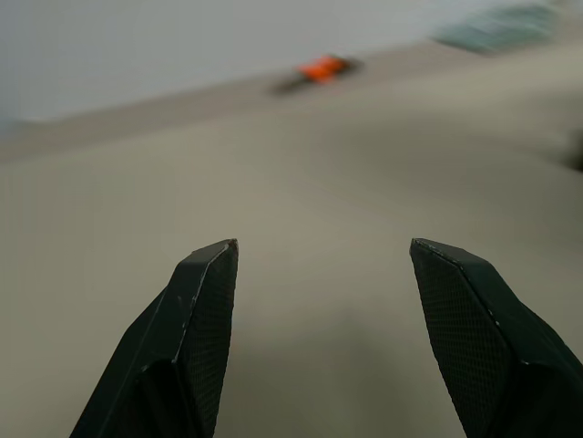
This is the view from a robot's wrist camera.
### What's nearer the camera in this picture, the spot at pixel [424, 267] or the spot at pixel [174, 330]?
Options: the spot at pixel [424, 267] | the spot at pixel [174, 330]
the spot at pixel [174, 330]

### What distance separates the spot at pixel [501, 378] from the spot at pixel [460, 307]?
0.6 in.

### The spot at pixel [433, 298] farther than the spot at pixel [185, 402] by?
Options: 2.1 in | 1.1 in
1.1 in

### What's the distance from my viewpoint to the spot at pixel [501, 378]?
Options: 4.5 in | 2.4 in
2.4 in

